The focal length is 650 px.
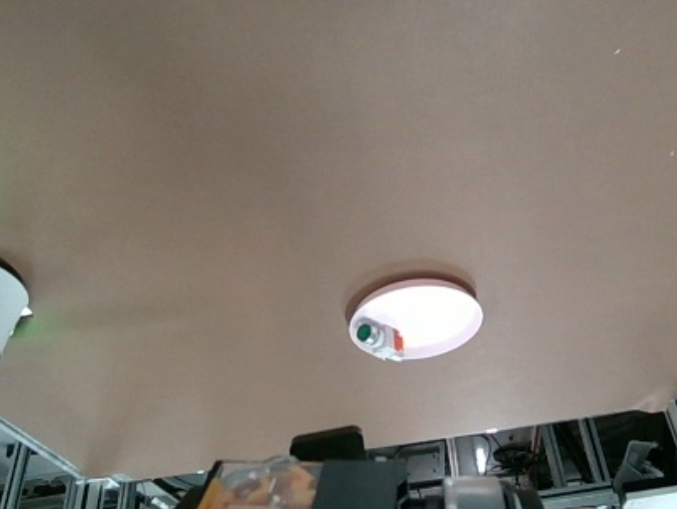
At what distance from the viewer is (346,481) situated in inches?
5.29

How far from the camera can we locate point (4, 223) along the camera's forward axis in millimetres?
716

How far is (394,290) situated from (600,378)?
19.13 inches

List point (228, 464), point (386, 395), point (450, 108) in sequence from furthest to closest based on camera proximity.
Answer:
1. point (386, 395)
2. point (450, 108)
3. point (228, 464)

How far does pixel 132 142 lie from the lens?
638 millimetres

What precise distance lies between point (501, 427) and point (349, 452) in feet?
3.49

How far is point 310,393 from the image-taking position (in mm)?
1059

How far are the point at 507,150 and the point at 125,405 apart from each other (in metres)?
0.73

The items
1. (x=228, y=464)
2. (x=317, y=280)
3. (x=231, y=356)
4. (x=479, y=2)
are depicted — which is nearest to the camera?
(x=228, y=464)

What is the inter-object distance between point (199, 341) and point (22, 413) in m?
0.36

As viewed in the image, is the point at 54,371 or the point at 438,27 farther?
the point at 54,371

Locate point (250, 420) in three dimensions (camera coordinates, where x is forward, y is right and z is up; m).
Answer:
(1.125, -0.150, -0.286)

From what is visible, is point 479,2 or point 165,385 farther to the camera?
point 165,385

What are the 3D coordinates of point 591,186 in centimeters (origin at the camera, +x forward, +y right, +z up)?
(70.9, 28.3, 7.6)

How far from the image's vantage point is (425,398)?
1.10 meters

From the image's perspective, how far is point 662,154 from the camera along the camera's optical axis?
26.62 inches

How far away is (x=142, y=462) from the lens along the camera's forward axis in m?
1.25

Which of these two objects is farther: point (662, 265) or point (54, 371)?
point (54, 371)

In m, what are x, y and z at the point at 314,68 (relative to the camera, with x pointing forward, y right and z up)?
(0.579, -0.020, 0.160)

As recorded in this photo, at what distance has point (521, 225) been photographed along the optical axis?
0.76m

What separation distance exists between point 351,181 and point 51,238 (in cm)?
33.2

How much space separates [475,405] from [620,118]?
64.4 cm

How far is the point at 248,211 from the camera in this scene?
71.7 cm
